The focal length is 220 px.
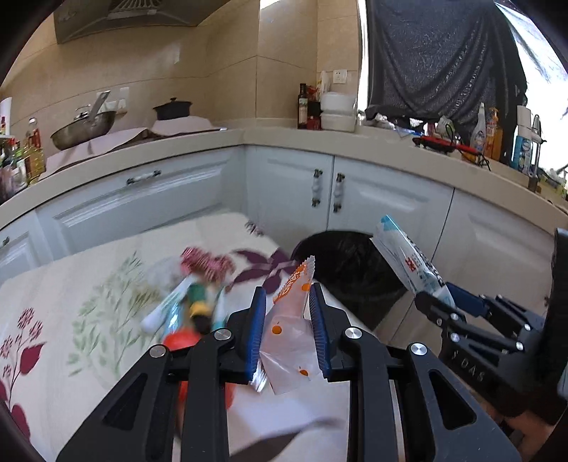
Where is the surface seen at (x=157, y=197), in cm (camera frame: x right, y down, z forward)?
(-42.3, -13.5, 61.6)

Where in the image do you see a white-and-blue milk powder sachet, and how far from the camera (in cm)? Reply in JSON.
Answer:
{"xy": [408, 259], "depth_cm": 17.0}

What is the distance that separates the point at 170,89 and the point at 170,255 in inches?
43.90

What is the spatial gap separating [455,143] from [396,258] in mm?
704

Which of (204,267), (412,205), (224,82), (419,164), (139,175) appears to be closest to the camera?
(204,267)

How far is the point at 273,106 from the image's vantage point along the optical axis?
2.929 feet

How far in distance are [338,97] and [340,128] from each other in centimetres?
15.3

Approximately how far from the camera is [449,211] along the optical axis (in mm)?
412

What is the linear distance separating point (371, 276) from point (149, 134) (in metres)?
0.82

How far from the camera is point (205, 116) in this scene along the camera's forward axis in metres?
1.11

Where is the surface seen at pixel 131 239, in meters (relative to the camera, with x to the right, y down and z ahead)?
(-0.322, 0.002, 0.369)

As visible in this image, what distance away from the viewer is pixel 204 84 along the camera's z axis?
1003mm

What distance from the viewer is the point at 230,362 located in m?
0.06

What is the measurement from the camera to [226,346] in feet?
0.23

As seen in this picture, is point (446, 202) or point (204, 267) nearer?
point (204, 267)

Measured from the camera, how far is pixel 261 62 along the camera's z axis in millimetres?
733

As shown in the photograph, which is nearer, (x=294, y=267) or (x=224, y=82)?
(x=294, y=267)

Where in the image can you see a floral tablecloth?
(88,302)

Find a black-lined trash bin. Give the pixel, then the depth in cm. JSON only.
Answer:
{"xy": [350, 269], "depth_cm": 58.9}

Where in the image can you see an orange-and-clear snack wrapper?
[290, 320]

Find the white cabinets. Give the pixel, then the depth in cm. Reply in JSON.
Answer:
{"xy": [373, 192], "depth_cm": 54.2}

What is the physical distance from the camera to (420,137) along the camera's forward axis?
64.3cm
